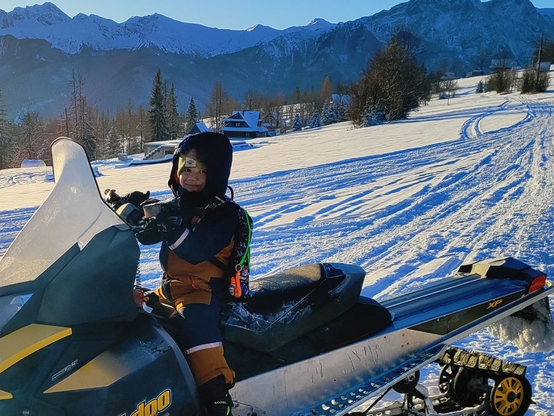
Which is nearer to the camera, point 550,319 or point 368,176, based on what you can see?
point 550,319

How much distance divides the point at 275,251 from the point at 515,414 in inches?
194

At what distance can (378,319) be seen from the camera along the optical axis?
3.71m

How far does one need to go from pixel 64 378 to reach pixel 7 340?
0.97ft

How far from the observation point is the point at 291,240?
29.7 feet

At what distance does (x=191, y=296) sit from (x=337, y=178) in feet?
41.9

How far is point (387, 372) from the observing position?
369cm

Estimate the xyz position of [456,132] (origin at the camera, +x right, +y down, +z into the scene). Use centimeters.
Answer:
(678, -280, 2568)

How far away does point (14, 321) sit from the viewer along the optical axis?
235cm

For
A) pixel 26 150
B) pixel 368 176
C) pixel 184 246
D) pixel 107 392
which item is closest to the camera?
pixel 107 392

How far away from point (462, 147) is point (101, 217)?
18739mm

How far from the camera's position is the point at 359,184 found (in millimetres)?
14304

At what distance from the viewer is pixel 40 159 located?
4243cm

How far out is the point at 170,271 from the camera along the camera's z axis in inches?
124

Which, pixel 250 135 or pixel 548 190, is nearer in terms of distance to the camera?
pixel 548 190

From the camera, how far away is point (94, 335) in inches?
102

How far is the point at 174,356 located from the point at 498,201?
9.22 metres

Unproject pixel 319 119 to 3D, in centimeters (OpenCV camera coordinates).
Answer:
(431, -970, 7155)

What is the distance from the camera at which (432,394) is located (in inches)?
168

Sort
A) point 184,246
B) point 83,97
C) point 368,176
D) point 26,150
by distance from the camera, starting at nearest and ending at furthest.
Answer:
point 184,246 < point 368,176 < point 26,150 < point 83,97

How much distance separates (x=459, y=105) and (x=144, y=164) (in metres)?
27.6

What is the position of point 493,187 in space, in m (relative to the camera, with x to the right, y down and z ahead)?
(4.00, -0.32, 12.49)

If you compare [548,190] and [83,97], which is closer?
[548,190]
